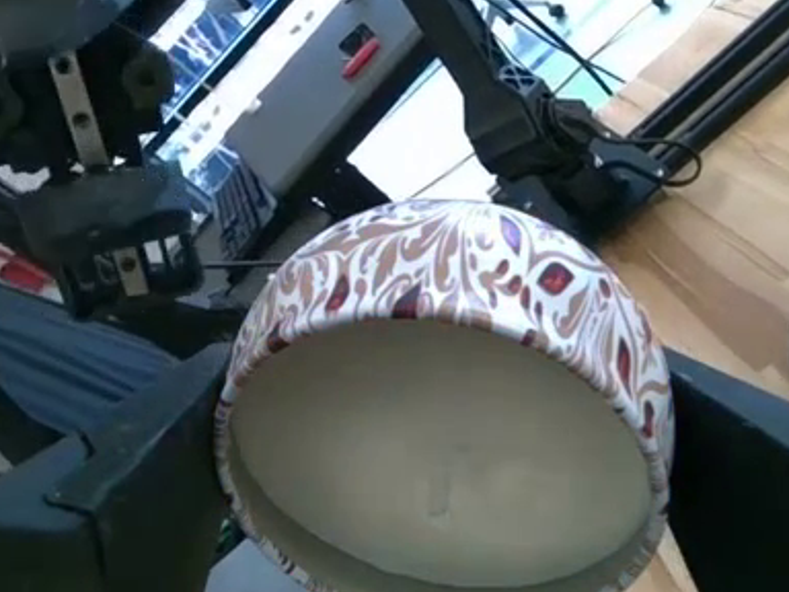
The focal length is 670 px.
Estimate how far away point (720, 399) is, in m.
0.08
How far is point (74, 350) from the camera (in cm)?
304.2
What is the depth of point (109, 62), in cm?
25.3
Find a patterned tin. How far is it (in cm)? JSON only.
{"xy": [444, 440], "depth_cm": 9.7}
